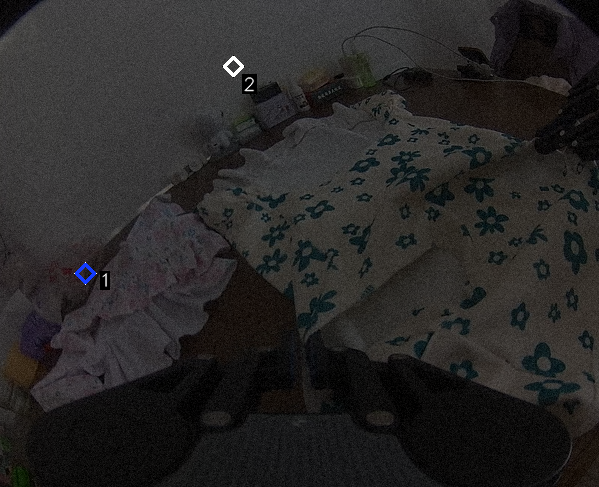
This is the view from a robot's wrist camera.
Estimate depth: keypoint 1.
47.6 centimetres
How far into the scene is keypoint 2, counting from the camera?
53.2 centimetres
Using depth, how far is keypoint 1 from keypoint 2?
59.0 centimetres
